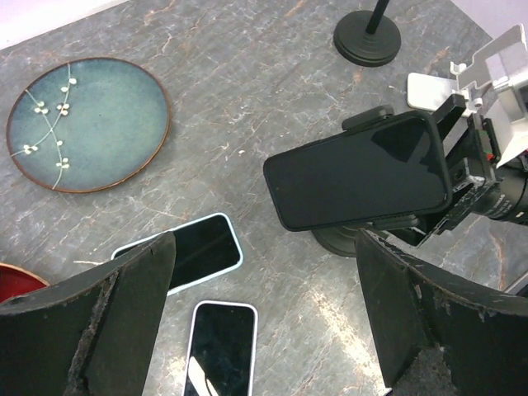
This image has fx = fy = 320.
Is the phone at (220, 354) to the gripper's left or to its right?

With respect to the fingers, the phone at (220, 354) is located on the left.

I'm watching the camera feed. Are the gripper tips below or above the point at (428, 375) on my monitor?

In the shot, the gripper tips are above the point at (428, 375).

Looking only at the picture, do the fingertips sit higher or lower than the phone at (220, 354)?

The fingertips are higher in the picture.

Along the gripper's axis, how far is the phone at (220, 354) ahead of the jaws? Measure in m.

The forward offset of the phone at (220, 354) from the gripper's fingertips along the gripper's axis is 0.015 meters.

